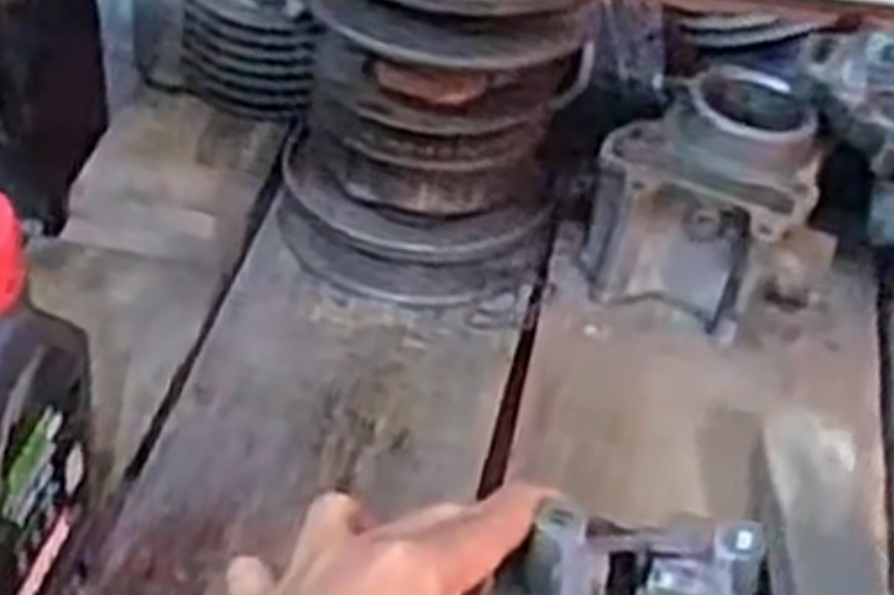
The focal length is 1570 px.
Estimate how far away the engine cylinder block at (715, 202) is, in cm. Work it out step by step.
Opposite edges: (741, 65), (664, 303)
Actual span ≈ 12.6 cm
Span in the image = √((741 - 664)² + (303 - 65)²) = 250 px
Distance = focal length × actual span / span in the image = 1570 × 12.6 / 250 = 79.1 cm
